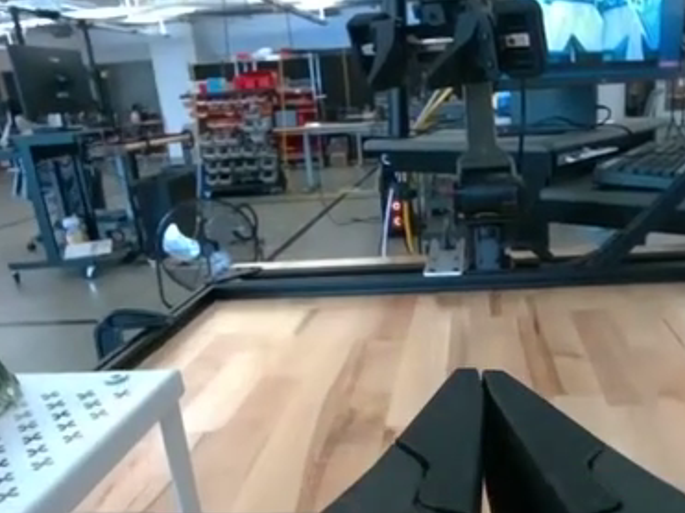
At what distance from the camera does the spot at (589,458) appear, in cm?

6.6 centimeters

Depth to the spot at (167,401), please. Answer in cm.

26.6 centimeters

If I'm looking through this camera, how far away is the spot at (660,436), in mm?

321 millimeters

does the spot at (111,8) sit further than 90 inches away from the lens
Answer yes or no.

Yes

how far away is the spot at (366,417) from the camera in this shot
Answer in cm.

38.3 centimeters

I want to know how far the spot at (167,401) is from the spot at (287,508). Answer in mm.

99 millimeters

